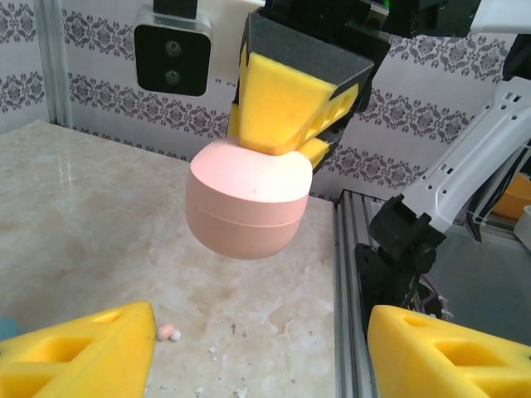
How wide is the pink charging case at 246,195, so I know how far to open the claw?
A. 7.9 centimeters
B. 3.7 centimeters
B. 3.7 centimeters

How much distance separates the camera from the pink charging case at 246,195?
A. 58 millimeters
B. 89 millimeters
B. 89 millimeters

